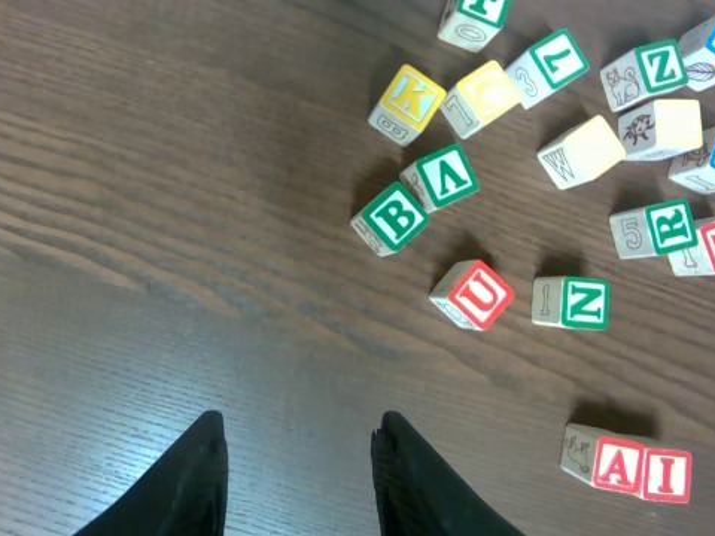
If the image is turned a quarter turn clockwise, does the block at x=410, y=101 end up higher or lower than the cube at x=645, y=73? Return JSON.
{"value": "higher"}
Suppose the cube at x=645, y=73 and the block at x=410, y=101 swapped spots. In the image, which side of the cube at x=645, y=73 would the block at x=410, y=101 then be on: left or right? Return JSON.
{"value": "right"}
